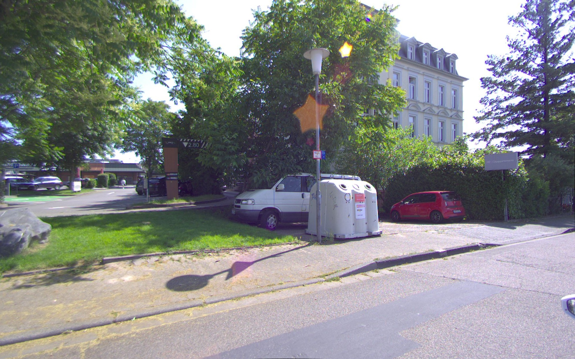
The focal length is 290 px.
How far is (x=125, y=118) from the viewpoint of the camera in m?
5.68

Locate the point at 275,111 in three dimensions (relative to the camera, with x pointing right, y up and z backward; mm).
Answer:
(-479, 2247, -9869)

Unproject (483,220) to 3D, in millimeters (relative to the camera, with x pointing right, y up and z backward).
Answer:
(7885, -1523, -12011)

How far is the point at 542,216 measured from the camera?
14657mm

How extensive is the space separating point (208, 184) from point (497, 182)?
51.6ft

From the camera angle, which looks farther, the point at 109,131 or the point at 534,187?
the point at 109,131

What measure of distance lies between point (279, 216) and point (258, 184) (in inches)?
47.8

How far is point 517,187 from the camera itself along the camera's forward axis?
13346 millimetres

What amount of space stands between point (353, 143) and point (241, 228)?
43.7 ft

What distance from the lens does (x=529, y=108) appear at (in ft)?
68.5

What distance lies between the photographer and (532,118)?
22856 millimetres

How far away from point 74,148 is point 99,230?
29.7 metres

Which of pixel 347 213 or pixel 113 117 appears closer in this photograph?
pixel 113 117

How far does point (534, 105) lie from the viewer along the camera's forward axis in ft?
71.2

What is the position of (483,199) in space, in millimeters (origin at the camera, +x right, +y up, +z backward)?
(8965, -770, -13645)

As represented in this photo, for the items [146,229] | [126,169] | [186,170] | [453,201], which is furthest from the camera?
[126,169]

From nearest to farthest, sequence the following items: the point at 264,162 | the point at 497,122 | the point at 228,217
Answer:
the point at 228,217 < the point at 264,162 < the point at 497,122

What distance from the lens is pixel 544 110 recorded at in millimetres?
21339

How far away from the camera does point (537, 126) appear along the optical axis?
20989mm

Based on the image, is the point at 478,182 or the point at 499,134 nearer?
the point at 478,182

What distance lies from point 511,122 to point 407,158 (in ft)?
36.0

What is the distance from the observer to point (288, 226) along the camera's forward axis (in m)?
9.22

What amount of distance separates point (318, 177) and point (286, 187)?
293cm
